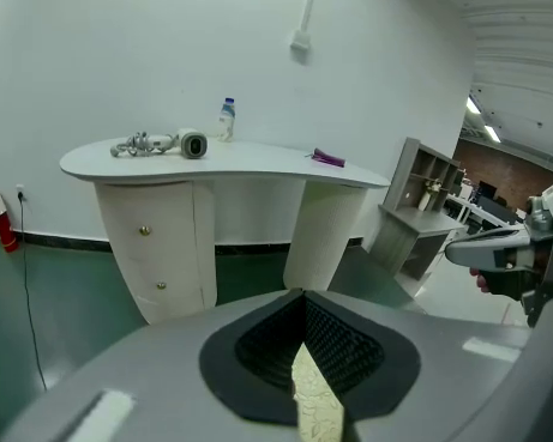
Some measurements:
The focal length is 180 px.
the surface at 372,114 or the surface at 424,296 nearer to camera
=> surface at 372,114
Find the distance between the surface at 450,116 and the camera. Answer in centimeters. Number only.
=> 113.2
Tell me the distance from the viewpoint to the surface at 156,103. Answer in centimeters. Number only.
=> 70.5
Compute the depth of the surface at 188,218 in camera coordinates. Answer in centimeters. Number only.
=> 51.9
